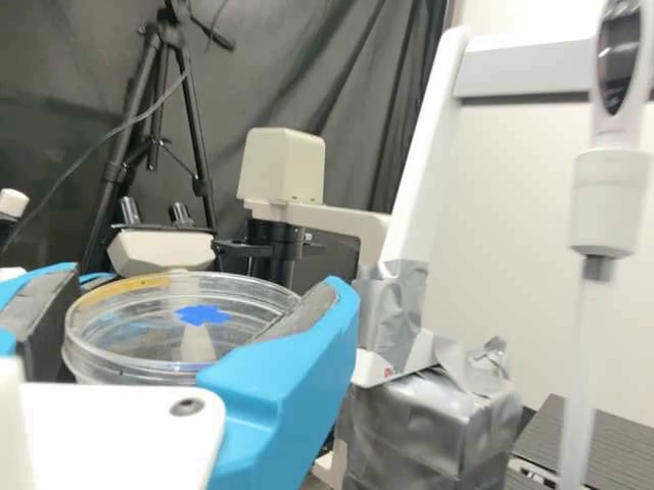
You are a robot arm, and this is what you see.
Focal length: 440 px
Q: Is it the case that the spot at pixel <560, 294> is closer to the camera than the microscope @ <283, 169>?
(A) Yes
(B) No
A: B
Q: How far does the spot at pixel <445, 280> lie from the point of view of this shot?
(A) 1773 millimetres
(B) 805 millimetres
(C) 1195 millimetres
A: C
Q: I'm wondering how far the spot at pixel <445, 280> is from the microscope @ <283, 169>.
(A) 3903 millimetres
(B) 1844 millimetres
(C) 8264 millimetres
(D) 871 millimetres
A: D
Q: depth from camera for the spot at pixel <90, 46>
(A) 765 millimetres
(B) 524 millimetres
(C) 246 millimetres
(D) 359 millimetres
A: A
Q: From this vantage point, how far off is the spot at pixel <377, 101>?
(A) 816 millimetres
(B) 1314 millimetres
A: B
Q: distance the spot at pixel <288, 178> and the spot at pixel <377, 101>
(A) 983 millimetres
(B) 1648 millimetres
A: A
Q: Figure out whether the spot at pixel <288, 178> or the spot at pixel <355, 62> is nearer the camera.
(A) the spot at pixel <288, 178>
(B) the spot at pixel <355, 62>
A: A
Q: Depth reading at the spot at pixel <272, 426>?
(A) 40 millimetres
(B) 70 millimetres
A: B
